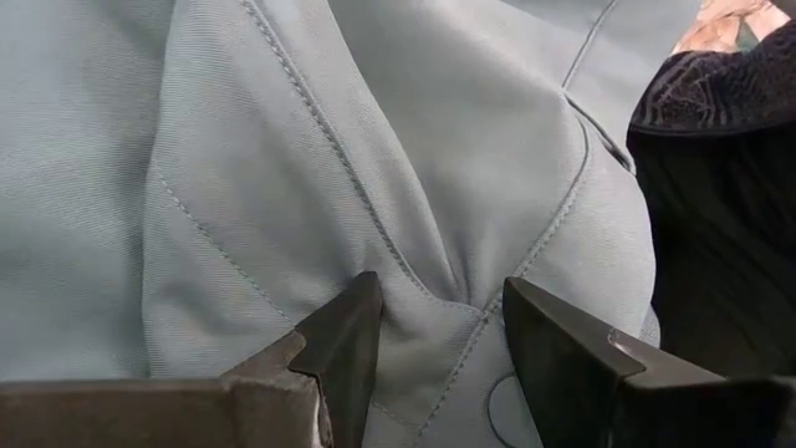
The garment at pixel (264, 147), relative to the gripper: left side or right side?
left
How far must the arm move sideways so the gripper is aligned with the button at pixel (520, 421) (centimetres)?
About 2.1 cm right.
